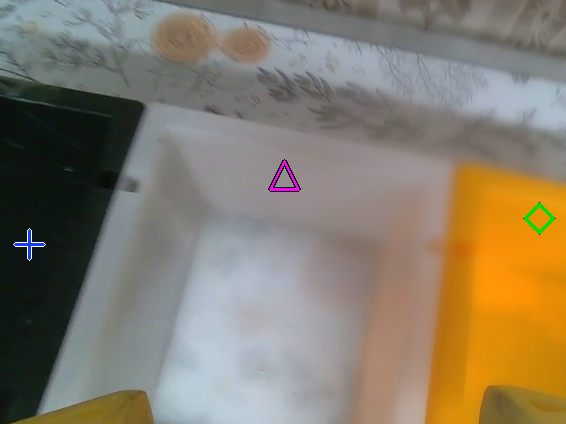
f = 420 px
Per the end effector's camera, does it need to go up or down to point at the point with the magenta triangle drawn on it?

Shift up, then it points at the point with the magenta triangle drawn on it.

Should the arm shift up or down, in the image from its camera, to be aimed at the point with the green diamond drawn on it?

Camera frame says up.

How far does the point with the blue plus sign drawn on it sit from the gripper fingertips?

Distance is 20.2 centimetres.

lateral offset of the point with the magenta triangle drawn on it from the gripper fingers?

Just about 1.3 centimetres to the left.

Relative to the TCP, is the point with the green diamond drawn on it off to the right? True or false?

true

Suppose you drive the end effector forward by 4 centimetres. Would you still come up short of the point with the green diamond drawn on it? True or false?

true

